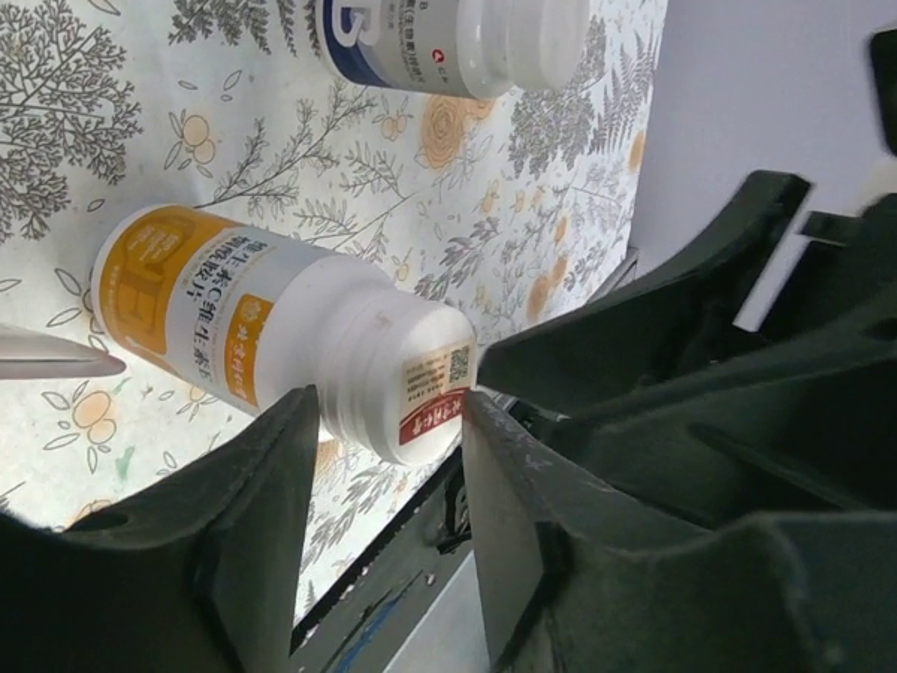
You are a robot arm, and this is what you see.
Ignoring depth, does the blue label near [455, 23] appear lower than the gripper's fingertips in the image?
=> no
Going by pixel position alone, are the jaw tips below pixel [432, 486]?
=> no
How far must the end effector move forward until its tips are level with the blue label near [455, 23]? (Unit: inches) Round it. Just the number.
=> 5
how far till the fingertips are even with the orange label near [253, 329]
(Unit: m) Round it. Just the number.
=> 0.02
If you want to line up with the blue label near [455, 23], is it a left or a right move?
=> right
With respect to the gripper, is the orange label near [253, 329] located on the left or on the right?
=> left
